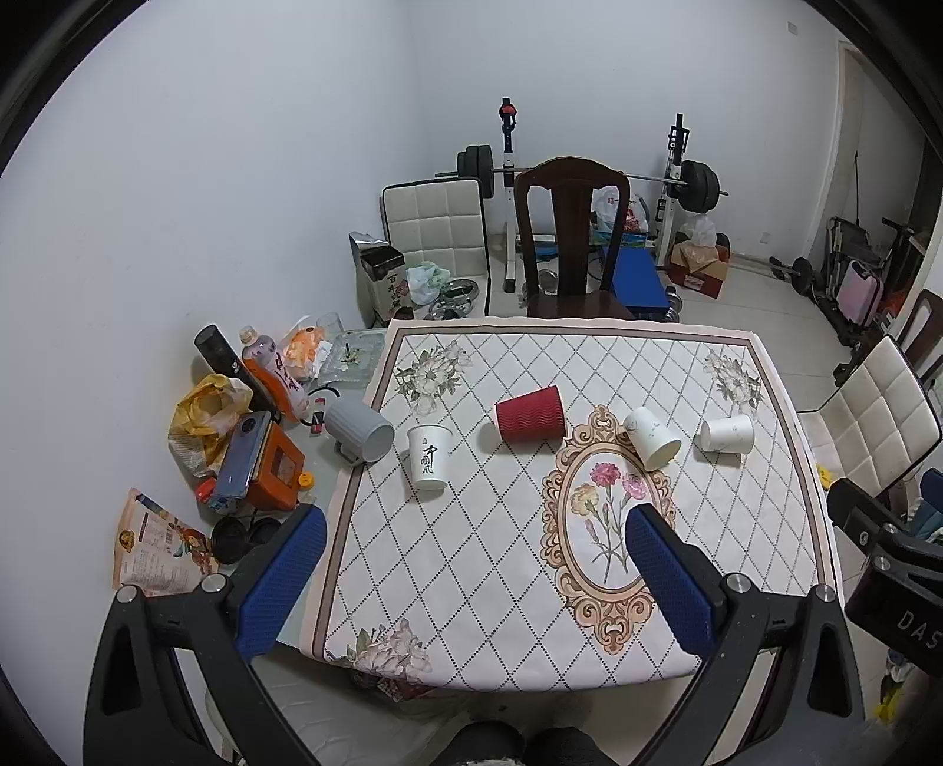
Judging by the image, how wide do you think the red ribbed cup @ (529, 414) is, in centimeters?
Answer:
Around 10.5 centimeters, I'd say.
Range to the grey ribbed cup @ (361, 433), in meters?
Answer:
Its depth is about 0.548 meters.
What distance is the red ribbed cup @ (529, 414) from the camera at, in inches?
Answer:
The depth is 21.5 inches.
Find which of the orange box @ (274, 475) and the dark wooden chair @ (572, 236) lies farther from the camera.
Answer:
I think the dark wooden chair.
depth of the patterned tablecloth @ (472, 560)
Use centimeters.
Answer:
Roughly 48.1 centimeters.
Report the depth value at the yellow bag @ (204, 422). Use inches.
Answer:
18.9 inches or so.
